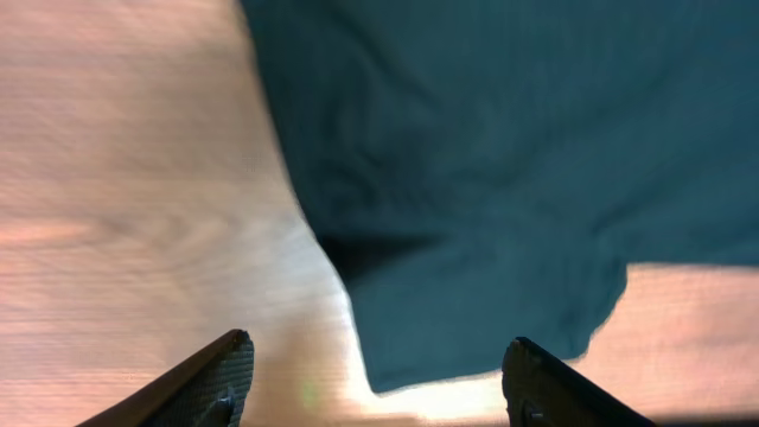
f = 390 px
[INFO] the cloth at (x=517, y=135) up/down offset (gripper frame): up: 1.9 centimetres
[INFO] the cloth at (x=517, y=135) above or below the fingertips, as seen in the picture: above
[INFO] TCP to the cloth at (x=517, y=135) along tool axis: 13.4 centimetres
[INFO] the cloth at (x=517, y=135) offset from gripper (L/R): right: 7.4 centimetres
